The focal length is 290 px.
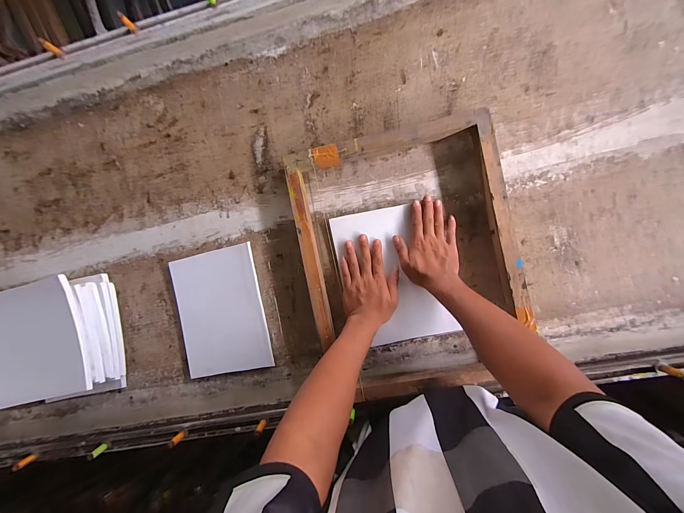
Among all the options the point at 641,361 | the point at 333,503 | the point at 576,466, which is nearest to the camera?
the point at 576,466

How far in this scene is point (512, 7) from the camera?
559mm

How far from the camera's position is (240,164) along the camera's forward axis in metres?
0.642

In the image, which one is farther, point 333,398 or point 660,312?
point 660,312

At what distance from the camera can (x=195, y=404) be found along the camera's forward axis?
64.7 centimetres

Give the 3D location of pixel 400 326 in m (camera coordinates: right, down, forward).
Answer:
(0.120, 0.145, 0.599)

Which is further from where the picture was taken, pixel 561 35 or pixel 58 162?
pixel 58 162

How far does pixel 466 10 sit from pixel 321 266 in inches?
22.98

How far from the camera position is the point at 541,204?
1.852 feet

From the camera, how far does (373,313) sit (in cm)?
56.0

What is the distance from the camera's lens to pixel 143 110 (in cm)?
66.5

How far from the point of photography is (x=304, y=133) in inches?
24.70

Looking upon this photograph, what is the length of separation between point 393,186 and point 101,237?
2.229 ft

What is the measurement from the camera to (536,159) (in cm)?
56.3

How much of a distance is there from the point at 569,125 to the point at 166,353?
0.964 metres

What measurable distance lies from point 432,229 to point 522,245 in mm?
181

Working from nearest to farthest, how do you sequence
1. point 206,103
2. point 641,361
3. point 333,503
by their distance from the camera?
point 333,503, point 641,361, point 206,103

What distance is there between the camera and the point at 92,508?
1.078m

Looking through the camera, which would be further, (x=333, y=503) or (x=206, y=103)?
(x=206, y=103)

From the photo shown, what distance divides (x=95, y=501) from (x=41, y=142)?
4.167 ft

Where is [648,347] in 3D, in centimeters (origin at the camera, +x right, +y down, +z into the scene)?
(56.0, 16.6, 53.0)

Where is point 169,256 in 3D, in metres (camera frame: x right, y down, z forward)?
(-0.397, -0.001, 0.668)

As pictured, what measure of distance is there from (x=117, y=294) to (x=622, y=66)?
3.701ft
